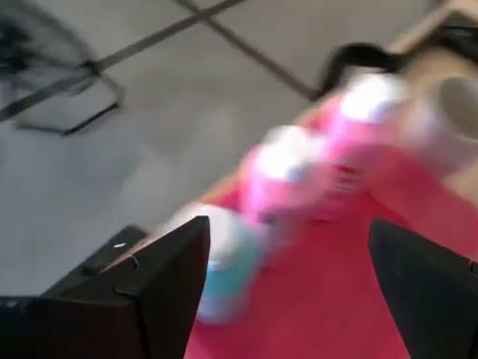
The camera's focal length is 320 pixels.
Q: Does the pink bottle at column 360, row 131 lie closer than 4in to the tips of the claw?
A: Nope
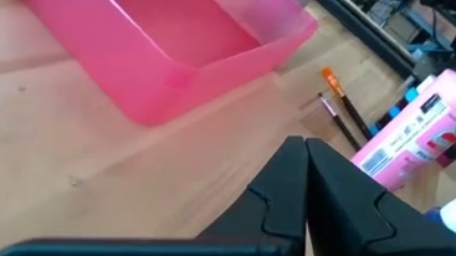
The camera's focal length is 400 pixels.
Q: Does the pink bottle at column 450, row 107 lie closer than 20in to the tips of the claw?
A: Yep
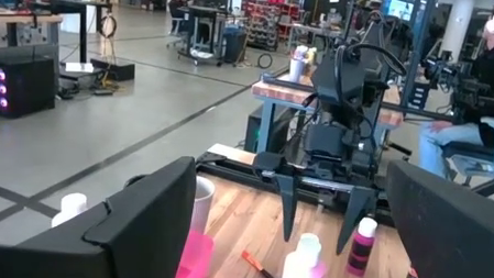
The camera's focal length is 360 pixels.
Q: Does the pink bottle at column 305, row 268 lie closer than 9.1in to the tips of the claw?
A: Nope
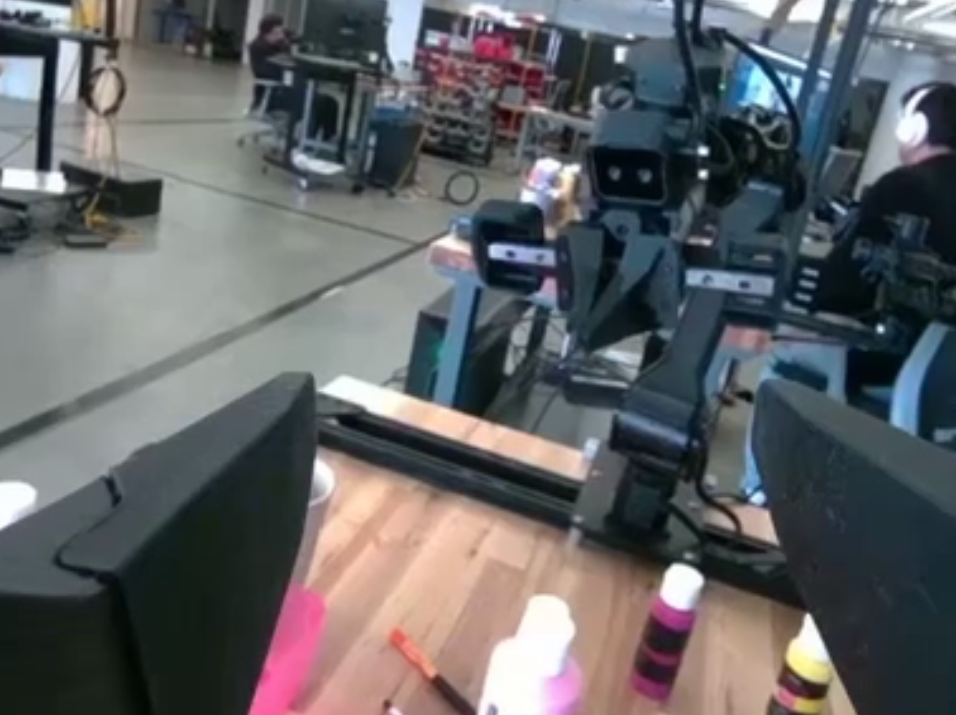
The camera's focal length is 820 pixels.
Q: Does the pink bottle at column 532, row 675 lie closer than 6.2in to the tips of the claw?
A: Nope
